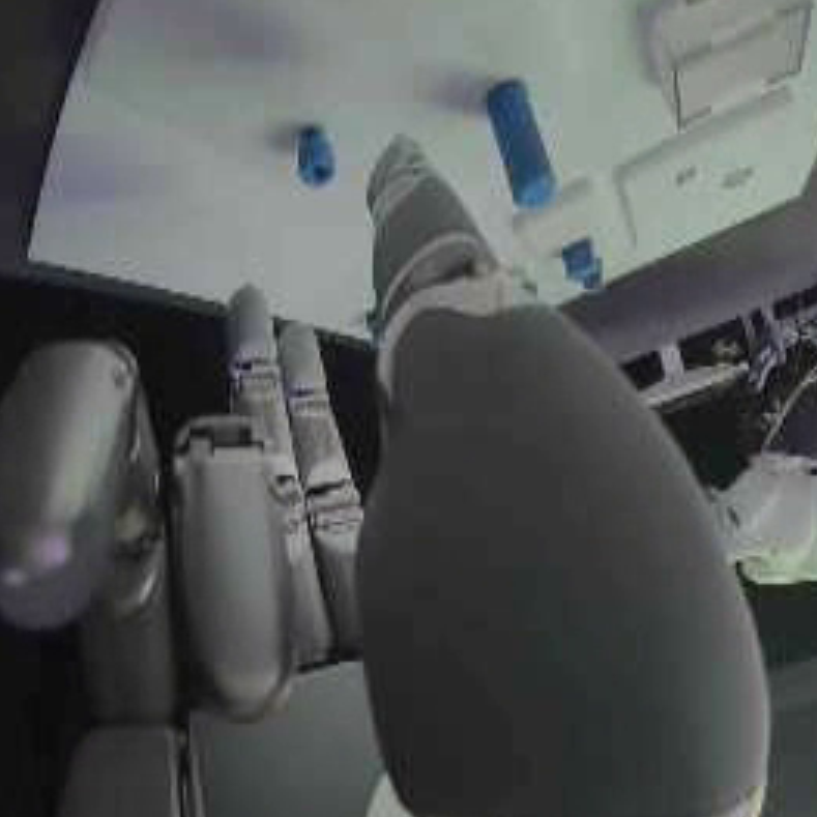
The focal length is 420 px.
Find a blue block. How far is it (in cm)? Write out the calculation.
Pixel: (529, 172)
Opposite edges: (501, 86), (539, 204)
Span in pixels = sqrt((539 - 501)^2 + (204 - 86)^2) = 124 px
Real span: about 4.0 cm
Depth = focal length * real span / span in pixels = 420 * 4.0 / 124 = 13.5 cm
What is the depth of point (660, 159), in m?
0.19
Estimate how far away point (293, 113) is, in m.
0.14
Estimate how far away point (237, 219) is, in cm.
18.0
